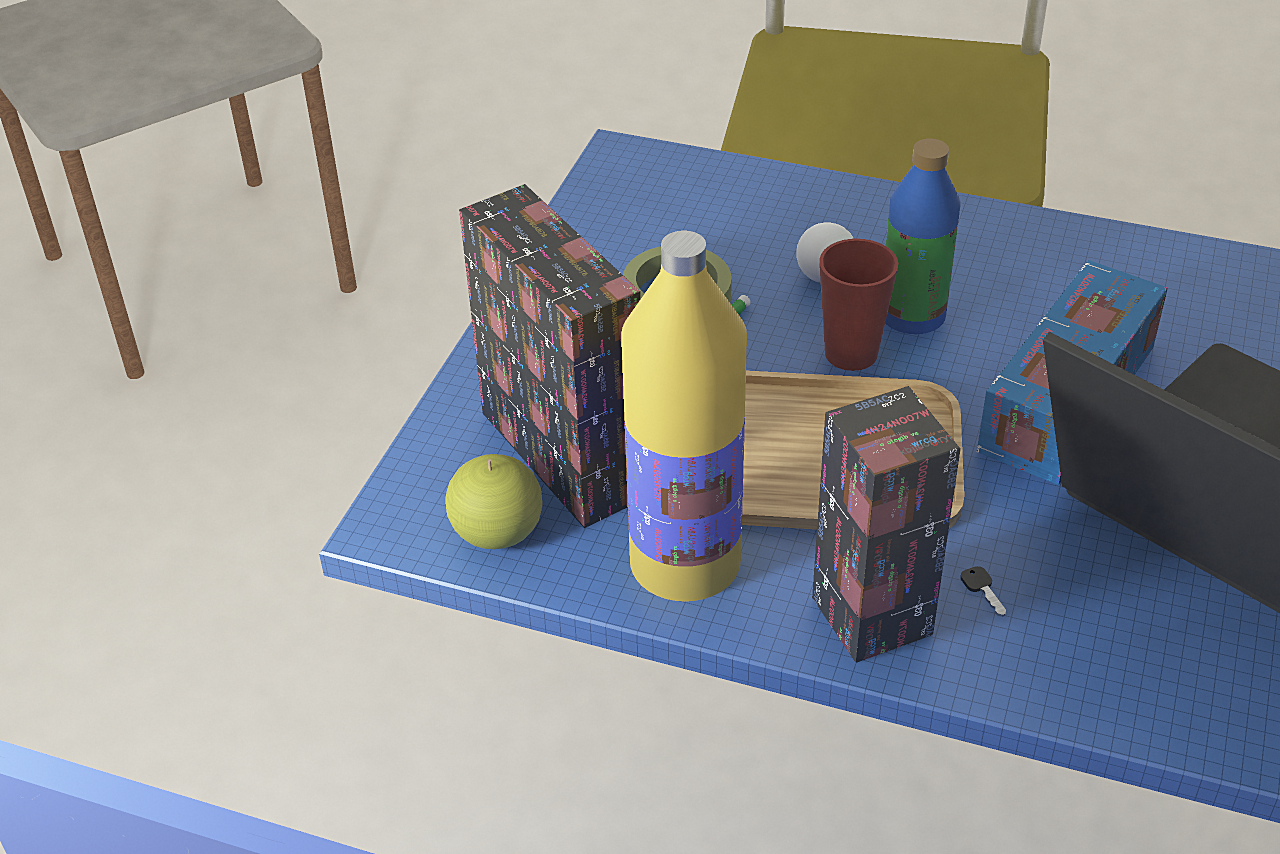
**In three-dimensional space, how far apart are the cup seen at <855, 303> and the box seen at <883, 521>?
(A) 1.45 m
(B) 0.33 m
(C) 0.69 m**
B

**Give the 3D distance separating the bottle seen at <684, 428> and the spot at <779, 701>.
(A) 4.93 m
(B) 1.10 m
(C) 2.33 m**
B

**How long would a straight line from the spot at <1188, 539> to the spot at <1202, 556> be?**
0.02 m

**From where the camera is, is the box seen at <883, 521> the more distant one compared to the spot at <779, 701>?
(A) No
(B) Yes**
A

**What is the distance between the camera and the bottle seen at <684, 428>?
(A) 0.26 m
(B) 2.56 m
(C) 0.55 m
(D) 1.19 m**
D

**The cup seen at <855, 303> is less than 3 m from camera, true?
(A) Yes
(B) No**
A

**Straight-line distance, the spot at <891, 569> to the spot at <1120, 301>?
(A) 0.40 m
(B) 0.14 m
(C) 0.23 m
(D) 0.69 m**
A

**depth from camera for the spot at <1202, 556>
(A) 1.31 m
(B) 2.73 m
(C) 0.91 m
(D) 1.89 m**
A

